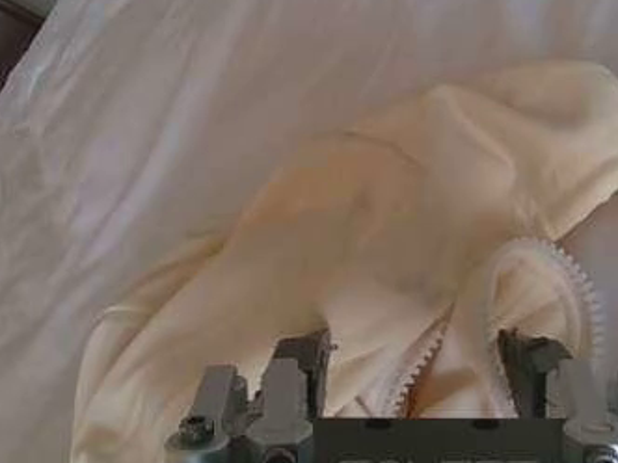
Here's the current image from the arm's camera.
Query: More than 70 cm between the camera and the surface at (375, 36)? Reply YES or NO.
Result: NO
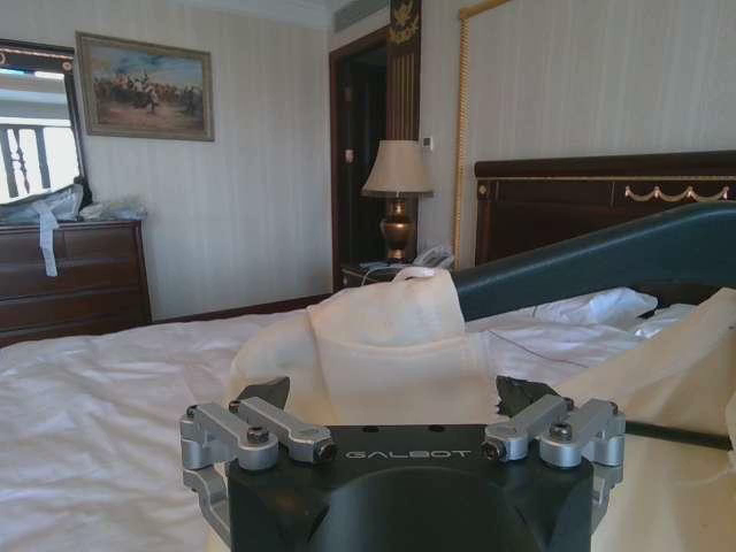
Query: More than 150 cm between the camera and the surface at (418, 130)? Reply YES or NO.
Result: YES
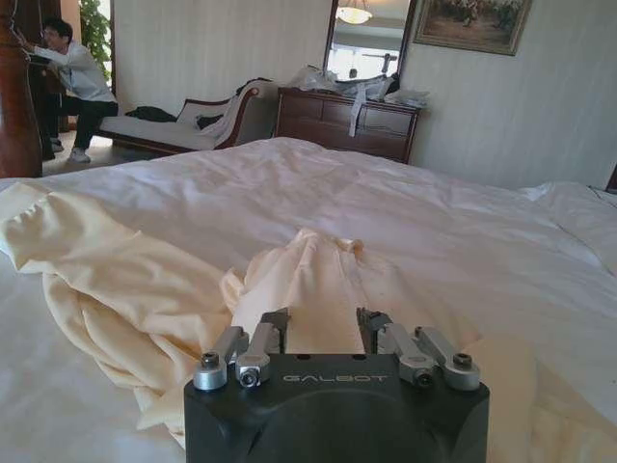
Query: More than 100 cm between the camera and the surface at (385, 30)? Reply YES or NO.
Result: YES
